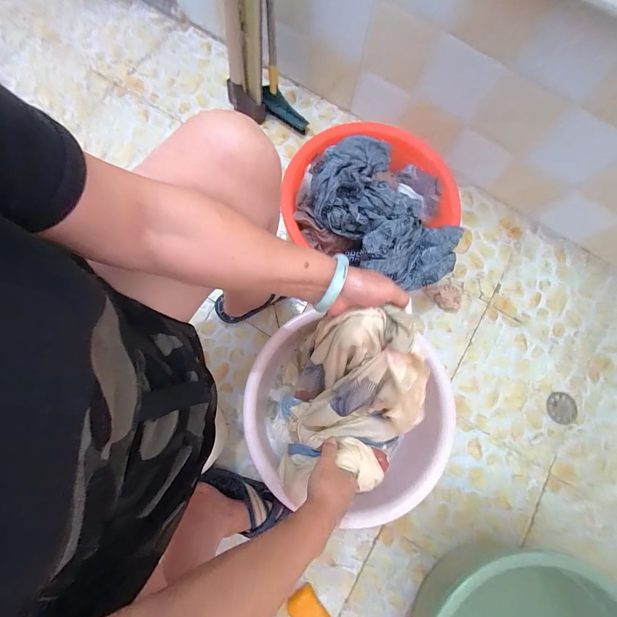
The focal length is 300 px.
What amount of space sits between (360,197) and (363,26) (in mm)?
368

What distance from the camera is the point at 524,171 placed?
72.1cm

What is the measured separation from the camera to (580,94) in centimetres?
55.3

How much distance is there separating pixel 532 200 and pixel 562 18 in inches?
15.51

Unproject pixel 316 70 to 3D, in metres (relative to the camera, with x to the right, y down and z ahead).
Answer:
(0.020, -0.604, 0.752)

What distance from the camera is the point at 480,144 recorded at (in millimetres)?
735

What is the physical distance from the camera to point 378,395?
1.411 ft

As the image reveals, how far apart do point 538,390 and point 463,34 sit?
78.0 centimetres

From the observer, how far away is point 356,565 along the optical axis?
0.619 metres

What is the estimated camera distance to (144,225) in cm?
25.5

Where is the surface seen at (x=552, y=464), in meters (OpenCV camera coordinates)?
(0.556, 0.356, 0.675)

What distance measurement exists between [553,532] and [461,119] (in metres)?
0.976

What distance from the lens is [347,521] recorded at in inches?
20.43

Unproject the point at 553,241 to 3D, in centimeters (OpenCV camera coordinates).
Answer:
(66.3, -18.0, 80.3)

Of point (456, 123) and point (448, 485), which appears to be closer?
point (448, 485)

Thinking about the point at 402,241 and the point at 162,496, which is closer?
the point at 162,496

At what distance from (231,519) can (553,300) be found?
35.40 inches

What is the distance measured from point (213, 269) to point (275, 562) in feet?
0.985

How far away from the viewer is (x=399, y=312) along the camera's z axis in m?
0.361

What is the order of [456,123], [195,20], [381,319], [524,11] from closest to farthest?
[381,319] < [524,11] < [456,123] < [195,20]

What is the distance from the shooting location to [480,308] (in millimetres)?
758

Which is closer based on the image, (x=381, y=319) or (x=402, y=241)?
(x=381, y=319)

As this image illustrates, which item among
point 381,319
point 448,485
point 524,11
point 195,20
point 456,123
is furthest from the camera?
point 195,20
